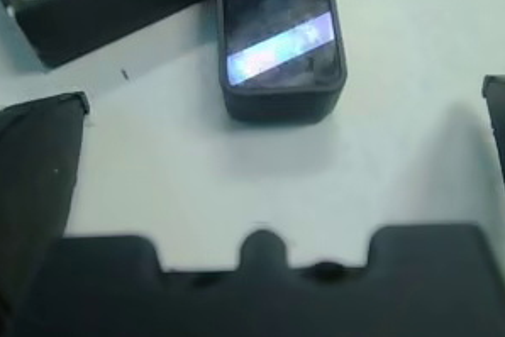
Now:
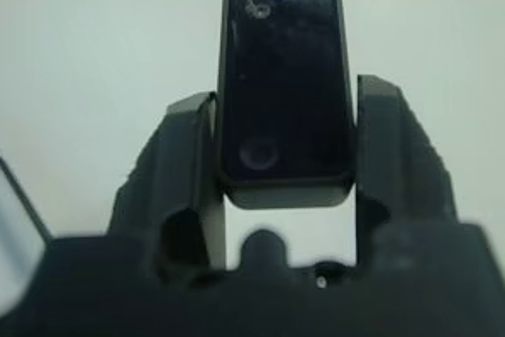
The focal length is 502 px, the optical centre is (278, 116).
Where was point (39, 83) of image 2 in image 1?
out of view
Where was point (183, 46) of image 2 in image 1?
out of view
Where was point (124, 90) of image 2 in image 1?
out of view
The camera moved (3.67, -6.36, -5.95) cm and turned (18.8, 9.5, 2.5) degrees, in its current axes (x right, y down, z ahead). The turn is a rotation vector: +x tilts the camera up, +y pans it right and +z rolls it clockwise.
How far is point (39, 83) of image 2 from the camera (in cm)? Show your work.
In image 1: out of view, so can't triangulate
Depth ~ 29.3 cm
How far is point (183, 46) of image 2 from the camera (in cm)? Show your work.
In image 1: out of view, so can't triangulate
Depth ~ 33.5 cm
